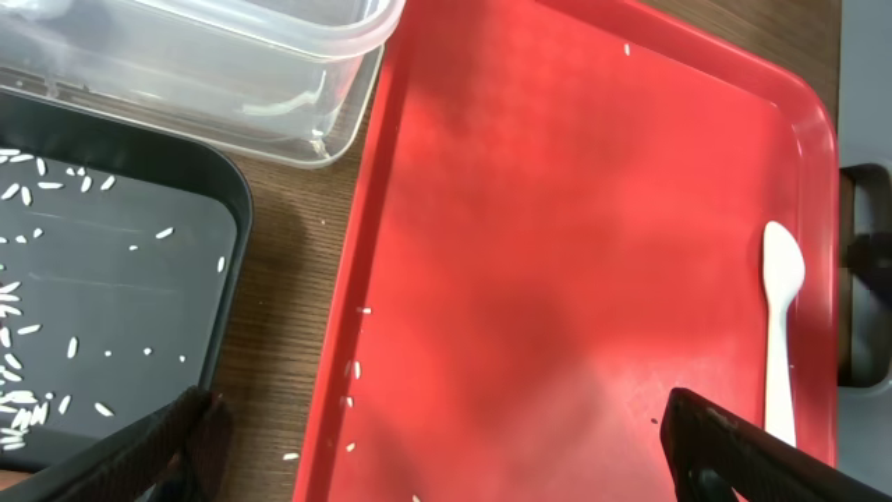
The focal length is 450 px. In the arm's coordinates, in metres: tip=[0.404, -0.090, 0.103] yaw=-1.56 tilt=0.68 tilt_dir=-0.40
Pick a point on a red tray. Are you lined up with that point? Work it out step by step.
Red tray: at (583, 169)
Spot straight below the gripper: (366, 366)
Error right in the picture ≈ 0.115 m
Error up in the picture ≈ 0.104 m
Picture right, in the arm's axes = (cos(yaw), sin(yaw)) = (cos(-1.56), sin(-1.56)) = (0.011, -1.000)
Picture up, in the arm's axes = (-sin(yaw), cos(yaw)) = (1.000, 0.011)
Move = error right · picture right + error up · picture up = 0.115 · (0.011, -1.000) + 0.104 · (1.000, 0.011) = (0.105, -0.114) m
Target = tip + move = (0.404, -0.090) + (0.105, -0.114) = (0.509, -0.204) m
Length of the move = √(0.105² + (-0.114)²) = 0.155 m
Lined up (within 0.02 m)? 0.155 ≥ 0.02, so no
